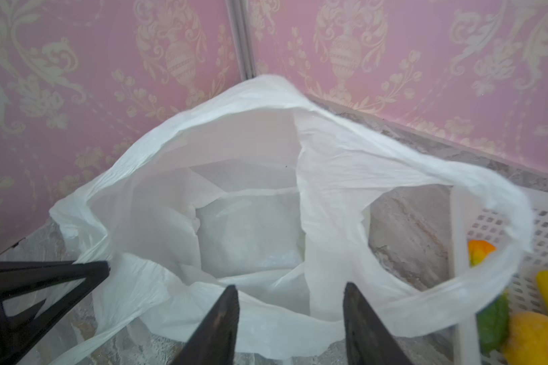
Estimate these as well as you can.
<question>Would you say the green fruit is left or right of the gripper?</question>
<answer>right</answer>
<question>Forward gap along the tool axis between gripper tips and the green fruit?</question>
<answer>0.087 metres</answer>
